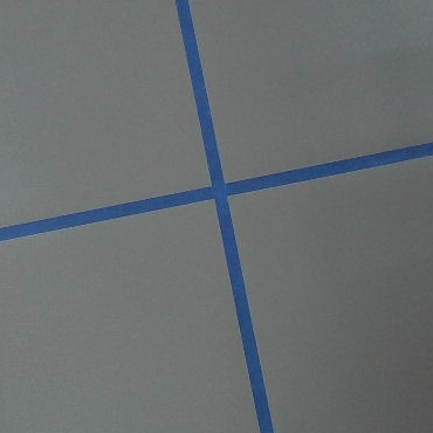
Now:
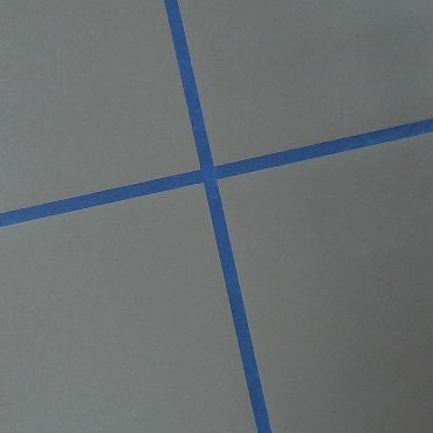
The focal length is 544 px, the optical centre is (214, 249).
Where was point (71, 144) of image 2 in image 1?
[88, 159]
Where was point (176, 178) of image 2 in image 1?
[187, 194]
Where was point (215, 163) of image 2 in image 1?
[226, 180]
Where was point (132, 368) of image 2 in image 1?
[141, 377]
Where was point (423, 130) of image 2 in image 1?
[426, 153]
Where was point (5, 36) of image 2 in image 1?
[26, 55]
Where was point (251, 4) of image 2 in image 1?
[262, 29]
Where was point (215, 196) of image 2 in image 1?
[226, 212]
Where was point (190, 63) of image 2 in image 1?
[203, 84]
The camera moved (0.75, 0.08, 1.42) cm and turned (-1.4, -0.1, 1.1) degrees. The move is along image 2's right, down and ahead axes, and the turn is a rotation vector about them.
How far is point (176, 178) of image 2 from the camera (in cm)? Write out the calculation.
Match in image 1: (187, 194)
Lens distortion: small
With the camera's turn undone = (187, 194) rotated by (1.4, 0.1, -1.1) degrees = (187, 181)
Shift in x = 187 - 176 = 11 px
Pixels from centre = 187 - 214 = -27 px
Depth = (focal length · move right - pixels from centre · move ahead) / shift = (544 · 0.75 - (-27) · 1.42) / 11 = (408 - (-38.34)) / 11 = 446.34 / 11 = 40.6 cm
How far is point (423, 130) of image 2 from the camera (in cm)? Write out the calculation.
Match in image 1: (426, 153)
Lens distortion: small
With the camera's turn undone = (426, 153) rotated by (1.4, 0.1, -1.1) degrees = (426, 135)
Shift in y = 135 - 130 = 5 px, too small to triangulate
Depth ≈ 39.8 cm
